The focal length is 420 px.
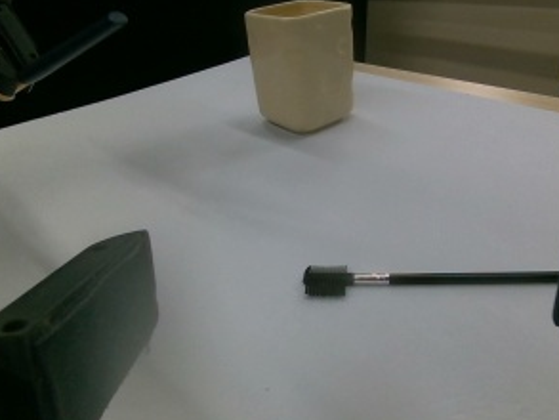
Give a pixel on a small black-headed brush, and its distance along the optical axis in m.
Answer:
[428,275], 0.228 m

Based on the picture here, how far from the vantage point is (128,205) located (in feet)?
1.127

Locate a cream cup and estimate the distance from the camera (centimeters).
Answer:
(300, 63), 37.4 centimeters

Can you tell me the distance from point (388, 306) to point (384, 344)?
2.6cm

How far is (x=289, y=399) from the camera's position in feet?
0.599

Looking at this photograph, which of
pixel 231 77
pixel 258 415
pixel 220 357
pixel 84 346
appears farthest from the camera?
pixel 231 77

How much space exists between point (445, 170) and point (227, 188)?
17.9 centimetres

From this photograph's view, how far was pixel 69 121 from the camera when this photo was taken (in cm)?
53.2

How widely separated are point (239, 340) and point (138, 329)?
14.0 cm

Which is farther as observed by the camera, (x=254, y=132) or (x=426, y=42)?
(x=426, y=42)

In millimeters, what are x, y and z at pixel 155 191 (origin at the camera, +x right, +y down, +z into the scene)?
(-102, -15, 356)

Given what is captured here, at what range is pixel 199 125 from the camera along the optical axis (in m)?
0.472

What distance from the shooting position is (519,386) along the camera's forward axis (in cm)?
17.0

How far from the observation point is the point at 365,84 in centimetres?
52.3

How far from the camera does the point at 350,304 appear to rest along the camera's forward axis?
0.733 feet

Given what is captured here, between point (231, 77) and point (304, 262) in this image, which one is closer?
point (304, 262)

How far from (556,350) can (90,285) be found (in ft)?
0.662

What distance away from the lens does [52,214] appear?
0.347 m

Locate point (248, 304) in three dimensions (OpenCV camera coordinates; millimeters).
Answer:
(-17, 53, 235)
